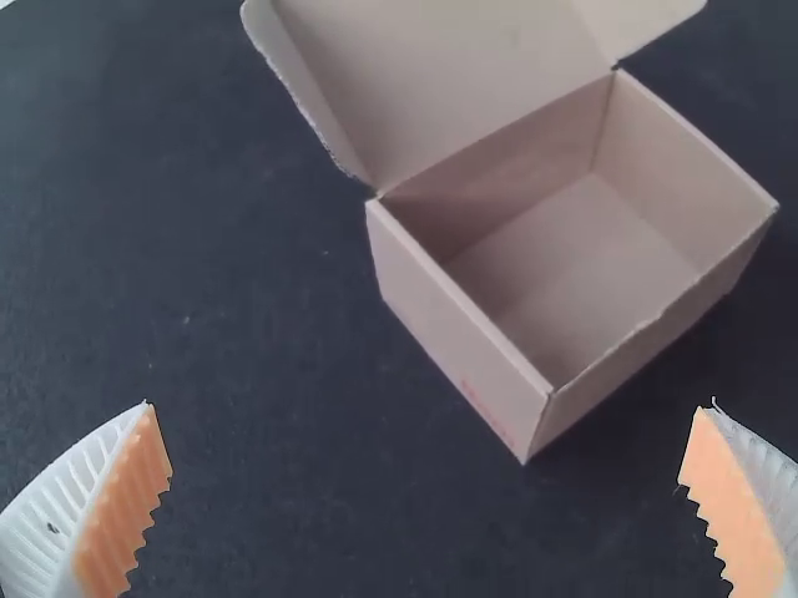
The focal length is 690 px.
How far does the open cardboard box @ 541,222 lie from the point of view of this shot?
Roughly 418 mm

